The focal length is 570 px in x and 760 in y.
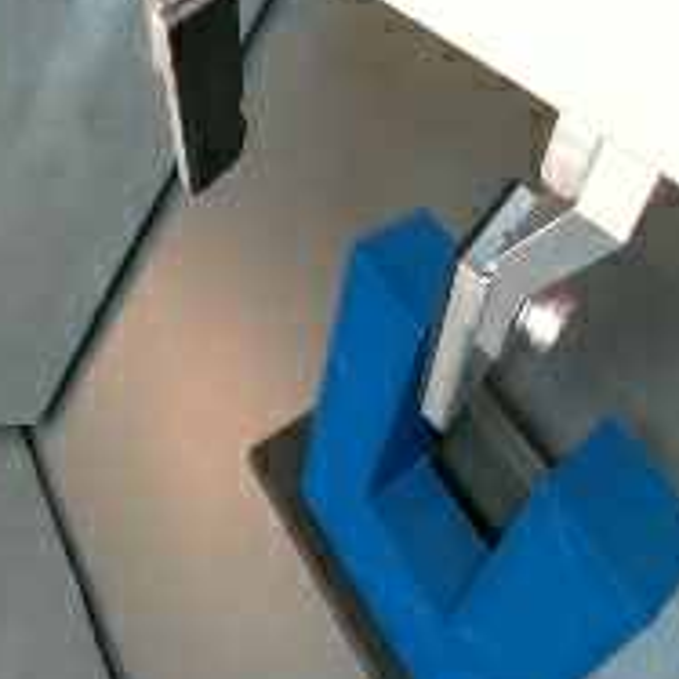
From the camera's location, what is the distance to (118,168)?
32.4cm

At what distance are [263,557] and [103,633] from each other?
12.1cm

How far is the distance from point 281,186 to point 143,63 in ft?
0.32

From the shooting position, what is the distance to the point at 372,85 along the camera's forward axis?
11.01 inches

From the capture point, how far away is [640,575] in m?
0.13

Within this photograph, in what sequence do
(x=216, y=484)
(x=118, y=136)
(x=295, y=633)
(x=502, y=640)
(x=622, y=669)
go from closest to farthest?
(x=502, y=640)
(x=622, y=669)
(x=295, y=633)
(x=216, y=484)
(x=118, y=136)

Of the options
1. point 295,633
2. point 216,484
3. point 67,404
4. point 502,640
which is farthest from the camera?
point 67,404

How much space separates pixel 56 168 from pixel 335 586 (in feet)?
0.80

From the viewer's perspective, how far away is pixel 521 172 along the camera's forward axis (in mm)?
241

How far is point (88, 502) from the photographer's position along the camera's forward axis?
0.34 metres

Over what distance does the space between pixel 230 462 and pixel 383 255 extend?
0.16 metres

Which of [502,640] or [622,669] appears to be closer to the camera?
[502,640]

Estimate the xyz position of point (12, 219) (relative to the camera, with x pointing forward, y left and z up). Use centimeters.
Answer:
(32.4, 19.5, 5.4)

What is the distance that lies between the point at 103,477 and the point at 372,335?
234mm

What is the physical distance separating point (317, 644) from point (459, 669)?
0.09m

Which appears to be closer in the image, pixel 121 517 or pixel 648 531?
pixel 648 531

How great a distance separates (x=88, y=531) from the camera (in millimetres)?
333

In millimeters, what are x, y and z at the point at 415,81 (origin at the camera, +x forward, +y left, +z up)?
(269, -34, 89)

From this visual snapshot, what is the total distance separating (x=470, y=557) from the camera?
0.20 m

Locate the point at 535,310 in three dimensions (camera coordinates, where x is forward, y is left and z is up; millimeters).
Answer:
(123, -41, 4)

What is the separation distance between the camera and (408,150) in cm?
26.6

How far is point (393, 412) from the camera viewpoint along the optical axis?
0.17 meters
